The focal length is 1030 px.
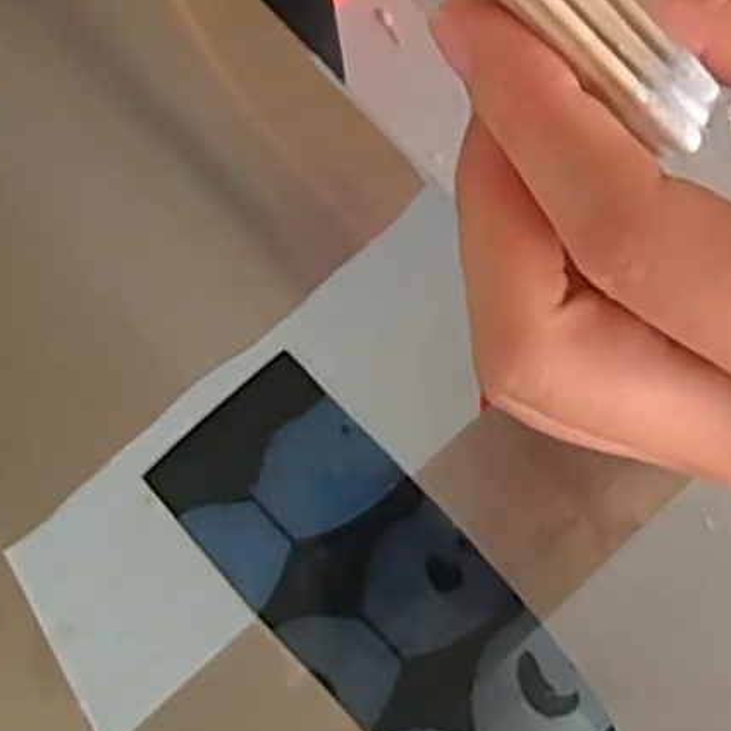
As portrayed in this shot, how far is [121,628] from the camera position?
310 millimetres

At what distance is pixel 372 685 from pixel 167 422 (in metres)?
0.103

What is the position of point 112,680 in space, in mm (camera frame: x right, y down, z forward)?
(-75, 94, 307)

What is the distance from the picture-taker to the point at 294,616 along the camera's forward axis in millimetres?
314

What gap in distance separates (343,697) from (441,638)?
0.034 m

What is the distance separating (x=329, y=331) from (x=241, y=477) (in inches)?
2.10

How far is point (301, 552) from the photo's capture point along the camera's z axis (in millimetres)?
317

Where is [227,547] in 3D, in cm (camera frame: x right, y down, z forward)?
(-4.2, 5.7, 31.8)

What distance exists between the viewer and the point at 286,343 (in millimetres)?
327

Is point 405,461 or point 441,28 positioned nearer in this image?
point 441,28

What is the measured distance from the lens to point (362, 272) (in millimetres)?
330

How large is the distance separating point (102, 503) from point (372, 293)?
0.349 feet

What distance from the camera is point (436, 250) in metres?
0.332

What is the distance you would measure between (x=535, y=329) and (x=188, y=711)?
205mm

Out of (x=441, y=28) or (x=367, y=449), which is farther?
(x=367, y=449)

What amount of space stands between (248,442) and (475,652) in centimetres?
9.5

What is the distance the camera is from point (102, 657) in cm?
30.8

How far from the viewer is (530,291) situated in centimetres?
15.6

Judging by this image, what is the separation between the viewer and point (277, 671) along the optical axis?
0.311 meters

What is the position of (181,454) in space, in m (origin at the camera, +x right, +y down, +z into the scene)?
(-0.057, 0.028, 0.324)
